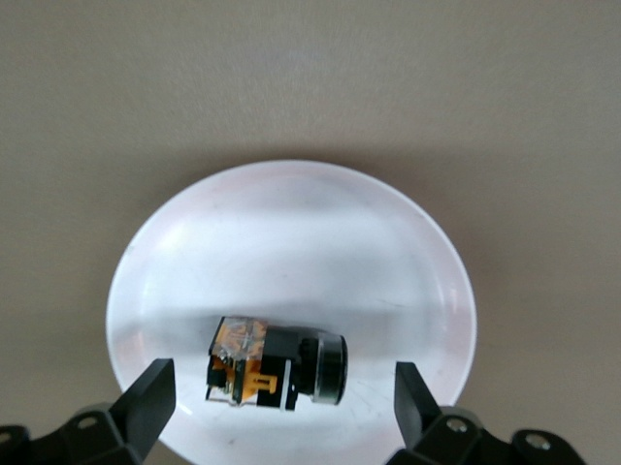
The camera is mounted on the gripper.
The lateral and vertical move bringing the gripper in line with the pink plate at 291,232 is 0.0 cm right and 5.7 cm up.
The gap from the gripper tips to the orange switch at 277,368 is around 1.2 cm.
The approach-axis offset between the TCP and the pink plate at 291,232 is 3.4 cm.
